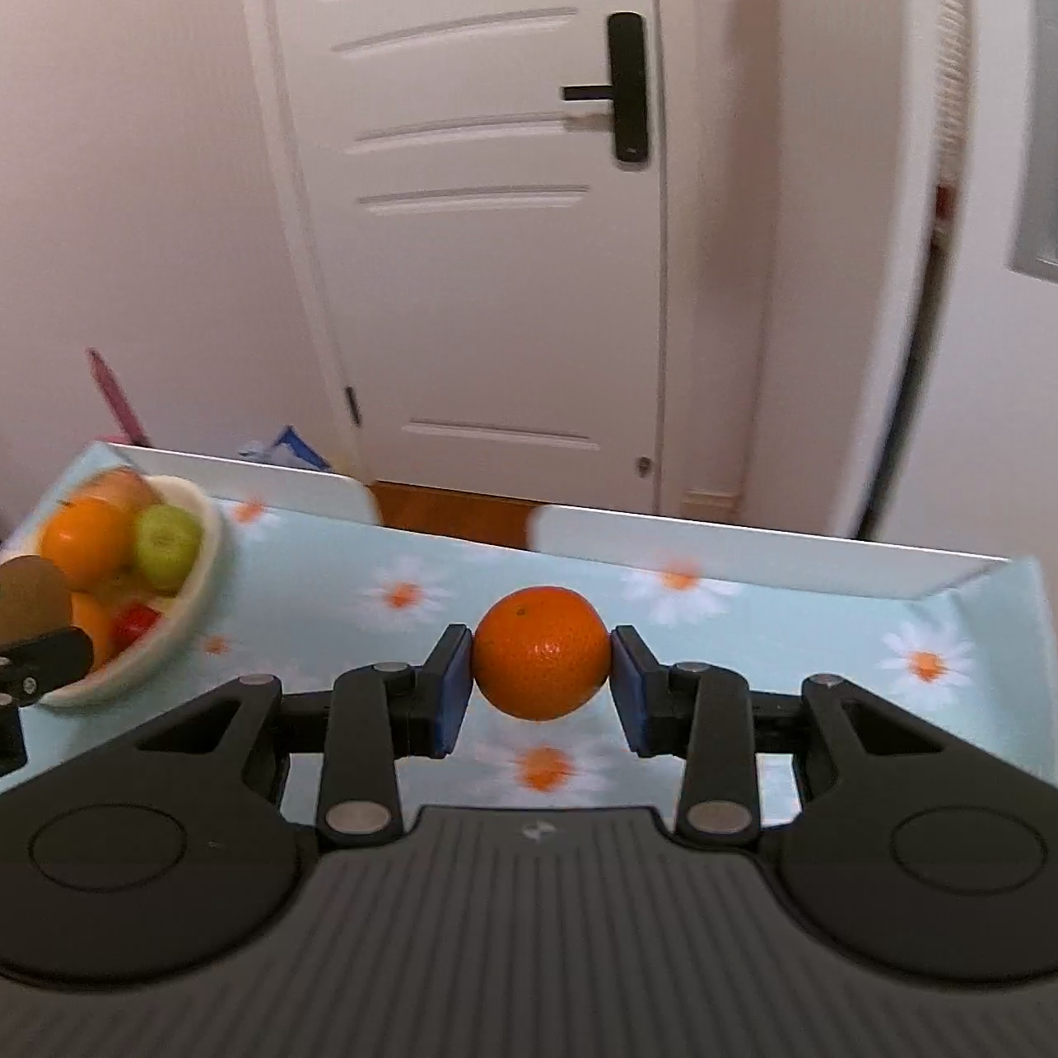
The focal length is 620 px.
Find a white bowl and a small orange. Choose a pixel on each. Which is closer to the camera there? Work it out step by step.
White bowl: at (199, 598), depth ≈ 32.2 cm
Small orange: at (541, 653), depth ≈ 12.6 cm
Depths: 12.6 < 32.2
Closer: small orange
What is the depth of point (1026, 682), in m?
0.206
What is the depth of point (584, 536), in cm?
33.4
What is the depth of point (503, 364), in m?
1.312
